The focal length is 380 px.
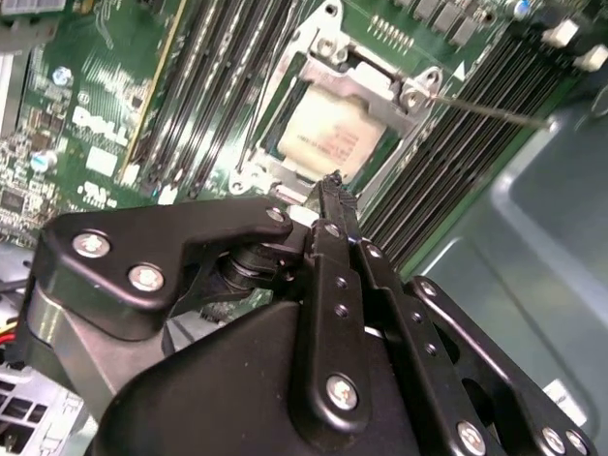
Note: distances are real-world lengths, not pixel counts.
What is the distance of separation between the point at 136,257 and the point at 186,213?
2.3 cm

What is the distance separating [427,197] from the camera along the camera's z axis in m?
0.210

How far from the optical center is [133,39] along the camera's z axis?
0.165 m

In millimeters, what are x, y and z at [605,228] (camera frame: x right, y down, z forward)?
(117, 0, 148)

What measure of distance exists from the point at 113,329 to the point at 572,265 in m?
0.164

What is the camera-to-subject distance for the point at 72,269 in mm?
63

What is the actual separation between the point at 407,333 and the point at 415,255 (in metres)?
0.148

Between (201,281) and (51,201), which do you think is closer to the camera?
(201,281)

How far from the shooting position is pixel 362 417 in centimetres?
6.1

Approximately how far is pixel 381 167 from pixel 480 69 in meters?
0.064

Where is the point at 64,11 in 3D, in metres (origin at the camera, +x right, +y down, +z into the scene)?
(-0.086, -0.078, 0.135)

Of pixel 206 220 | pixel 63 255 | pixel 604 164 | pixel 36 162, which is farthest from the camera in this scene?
pixel 36 162

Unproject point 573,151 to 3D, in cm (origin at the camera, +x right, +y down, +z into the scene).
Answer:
(12.5, -3.5, 17.6)

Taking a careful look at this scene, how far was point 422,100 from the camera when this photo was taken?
18.0cm

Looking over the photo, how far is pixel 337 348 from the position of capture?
7.2cm

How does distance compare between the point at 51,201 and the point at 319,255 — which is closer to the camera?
the point at 319,255

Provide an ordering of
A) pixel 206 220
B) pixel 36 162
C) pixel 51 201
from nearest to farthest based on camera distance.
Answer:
pixel 206 220, pixel 36 162, pixel 51 201

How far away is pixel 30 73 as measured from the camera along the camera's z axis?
170 mm

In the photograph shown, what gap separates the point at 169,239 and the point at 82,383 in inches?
1.21

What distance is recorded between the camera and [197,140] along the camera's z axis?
18.8 cm

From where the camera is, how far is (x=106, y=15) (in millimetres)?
160

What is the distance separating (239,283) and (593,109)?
174 mm

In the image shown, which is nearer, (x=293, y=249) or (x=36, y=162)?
(x=293, y=249)
